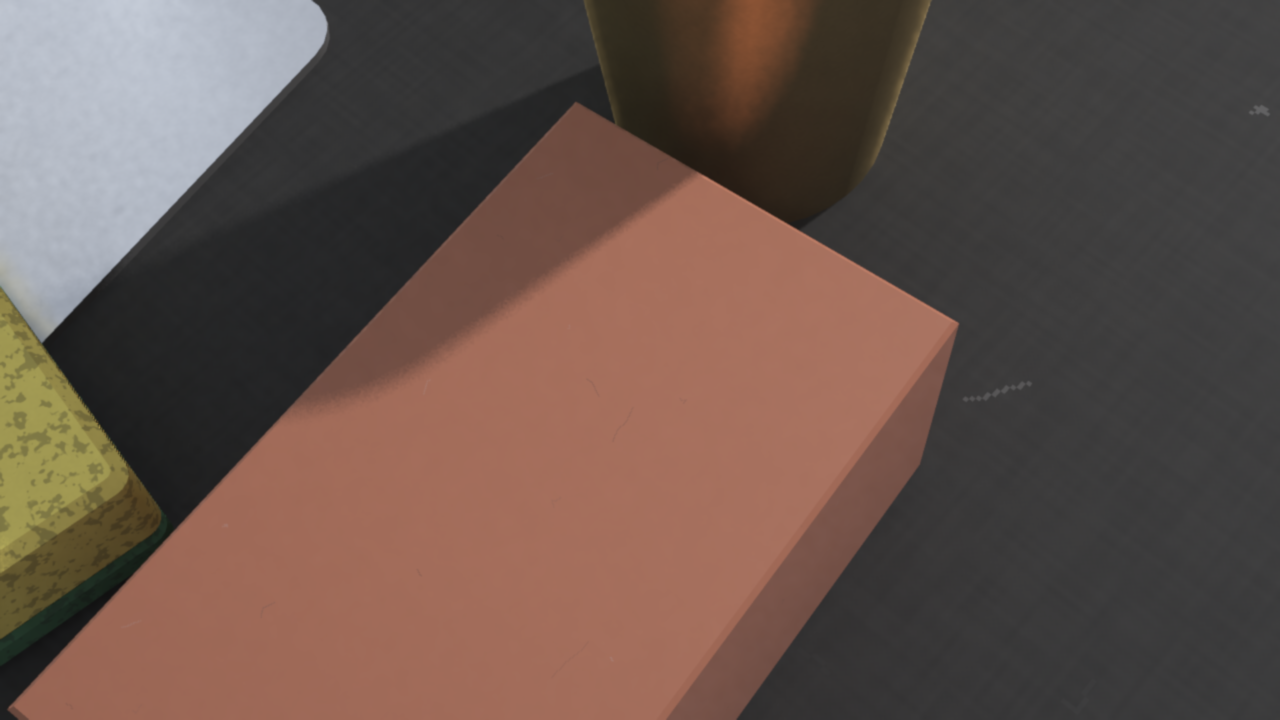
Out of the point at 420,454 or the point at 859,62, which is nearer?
the point at 420,454

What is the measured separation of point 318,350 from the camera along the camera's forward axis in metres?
0.27

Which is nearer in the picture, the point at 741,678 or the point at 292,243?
the point at 741,678

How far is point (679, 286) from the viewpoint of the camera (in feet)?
0.72

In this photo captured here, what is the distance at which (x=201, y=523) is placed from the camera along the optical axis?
20.5 cm

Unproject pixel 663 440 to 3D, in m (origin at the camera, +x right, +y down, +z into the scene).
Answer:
(0.003, 0.011, 0.208)

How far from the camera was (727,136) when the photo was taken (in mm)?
253

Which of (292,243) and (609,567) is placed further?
(292,243)

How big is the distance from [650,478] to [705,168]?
0.08 m

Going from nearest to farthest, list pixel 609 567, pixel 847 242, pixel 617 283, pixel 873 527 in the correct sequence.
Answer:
1. pixel 609 567
2. pixel 617 283
3. pixel 873 527
4. pixel 847 242

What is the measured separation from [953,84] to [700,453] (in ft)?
0.39

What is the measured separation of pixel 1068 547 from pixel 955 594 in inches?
0.79

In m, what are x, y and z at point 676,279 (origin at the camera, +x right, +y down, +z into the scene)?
(0.005, -0.011, 0.220)

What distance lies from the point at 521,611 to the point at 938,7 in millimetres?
163

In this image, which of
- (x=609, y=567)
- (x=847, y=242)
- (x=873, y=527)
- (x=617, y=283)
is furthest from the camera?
(x=847, y=242)

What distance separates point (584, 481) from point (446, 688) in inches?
1.27

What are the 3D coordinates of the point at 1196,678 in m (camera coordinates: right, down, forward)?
(0.085, 0.049, 0.238)

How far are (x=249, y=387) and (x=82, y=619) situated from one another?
0.154 ft

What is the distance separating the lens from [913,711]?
237 millimetres

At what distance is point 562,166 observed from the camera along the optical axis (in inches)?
9.06

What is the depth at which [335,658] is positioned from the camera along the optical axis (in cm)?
19.5

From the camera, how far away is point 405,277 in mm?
278

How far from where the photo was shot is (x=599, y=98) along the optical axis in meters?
0.30
